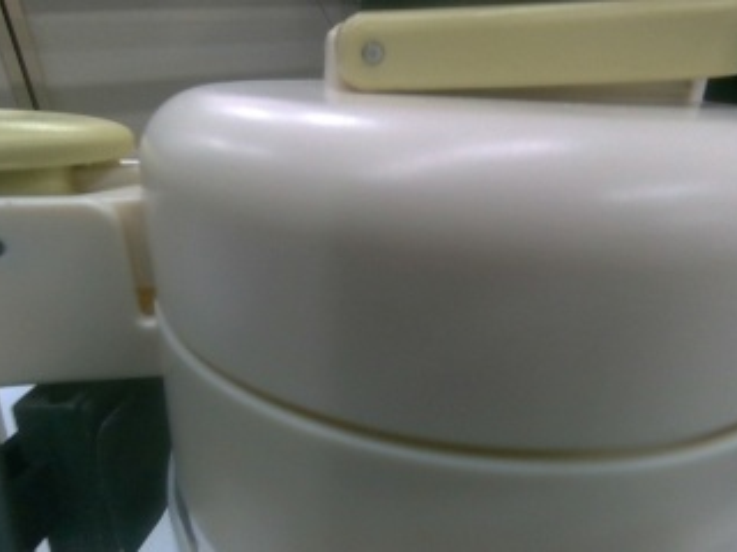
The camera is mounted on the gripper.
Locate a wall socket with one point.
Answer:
I don't see any wall socket in this image.
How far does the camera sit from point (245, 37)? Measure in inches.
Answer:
52.8 in
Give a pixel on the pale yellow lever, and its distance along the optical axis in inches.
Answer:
(556, 42), 2.1 in
